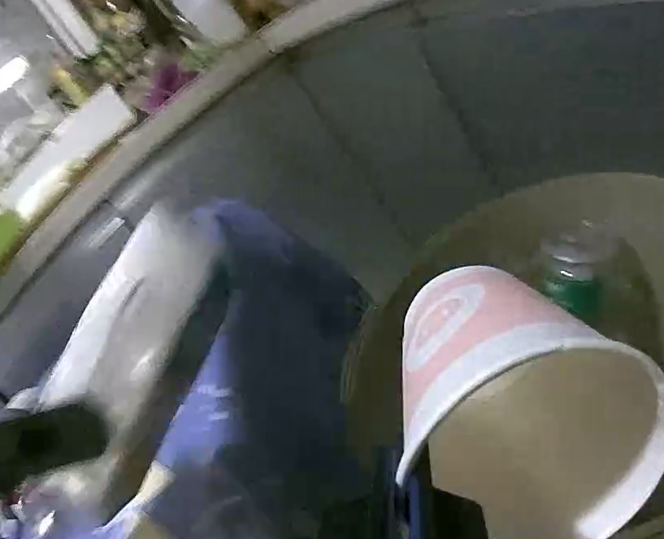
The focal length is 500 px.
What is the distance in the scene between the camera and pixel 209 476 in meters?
0.215

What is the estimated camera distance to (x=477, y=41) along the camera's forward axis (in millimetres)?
418

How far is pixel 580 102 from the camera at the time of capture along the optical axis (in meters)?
0.361

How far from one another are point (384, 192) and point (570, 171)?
1.570 ft

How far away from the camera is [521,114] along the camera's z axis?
0.439 metres

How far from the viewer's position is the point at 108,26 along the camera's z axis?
1154mm

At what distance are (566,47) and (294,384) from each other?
0.322 m

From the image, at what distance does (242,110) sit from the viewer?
0.831 meters

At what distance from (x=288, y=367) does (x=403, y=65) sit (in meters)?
0.406

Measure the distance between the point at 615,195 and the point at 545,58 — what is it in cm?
17.4

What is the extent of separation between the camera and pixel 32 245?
2.373ft

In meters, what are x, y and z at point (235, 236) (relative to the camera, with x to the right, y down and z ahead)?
(-0.089, -0.031, 0.450)

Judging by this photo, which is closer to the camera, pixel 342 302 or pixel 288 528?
pixel 288 528

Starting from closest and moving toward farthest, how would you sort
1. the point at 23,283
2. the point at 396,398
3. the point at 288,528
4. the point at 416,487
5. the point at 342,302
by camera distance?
the point at 416,487
the point at 288,528
the point at 396,398
the point at 342,302
the point at 23,283

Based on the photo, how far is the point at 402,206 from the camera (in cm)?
87.6

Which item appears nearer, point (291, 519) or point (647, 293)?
point (291, 519)

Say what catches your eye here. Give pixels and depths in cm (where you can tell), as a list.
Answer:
- green bottle (567,271): 27.5 cm
- pink paper cup (496,336)

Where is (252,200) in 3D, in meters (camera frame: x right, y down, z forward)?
(-0.143, -0.125, 0.879)
